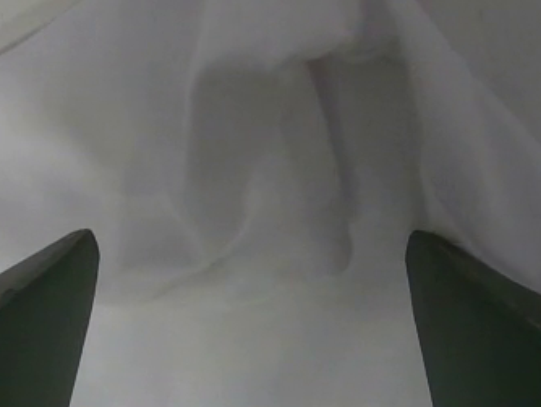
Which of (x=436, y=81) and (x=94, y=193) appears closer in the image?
(x=436, y=81)

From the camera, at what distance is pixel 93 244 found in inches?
5.72

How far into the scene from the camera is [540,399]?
0.08 metres

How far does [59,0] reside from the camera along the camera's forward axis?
163 millimetres

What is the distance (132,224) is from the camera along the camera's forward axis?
7.20 inches

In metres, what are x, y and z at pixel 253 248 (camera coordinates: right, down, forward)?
(-0.005, 0.012, 0.173)

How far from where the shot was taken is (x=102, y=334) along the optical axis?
22.1cm

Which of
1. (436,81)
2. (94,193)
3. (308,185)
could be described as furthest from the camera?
(94,193)

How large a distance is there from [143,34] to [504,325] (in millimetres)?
107

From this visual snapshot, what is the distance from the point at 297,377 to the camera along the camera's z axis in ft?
0.65

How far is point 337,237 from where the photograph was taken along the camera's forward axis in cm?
16.5

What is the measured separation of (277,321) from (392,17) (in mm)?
98

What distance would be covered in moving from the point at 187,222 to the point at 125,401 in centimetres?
9.7

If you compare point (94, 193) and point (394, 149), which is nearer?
point (394, 149)

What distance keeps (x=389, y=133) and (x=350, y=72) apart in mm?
17

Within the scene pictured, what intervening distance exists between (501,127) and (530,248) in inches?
1.12

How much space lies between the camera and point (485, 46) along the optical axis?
5.38 inches

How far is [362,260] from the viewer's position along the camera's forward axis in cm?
16.8

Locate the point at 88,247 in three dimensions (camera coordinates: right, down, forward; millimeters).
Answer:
(-41, 10, 141)

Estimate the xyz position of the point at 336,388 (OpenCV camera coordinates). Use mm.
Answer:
(20, 56, 196)

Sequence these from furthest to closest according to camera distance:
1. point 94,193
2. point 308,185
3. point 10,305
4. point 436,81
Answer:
1. point 94,193
2. point 308,185
3. point 436,81
4. point 10,305

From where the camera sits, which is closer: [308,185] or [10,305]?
[10,305]

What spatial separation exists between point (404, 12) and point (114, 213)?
101mm
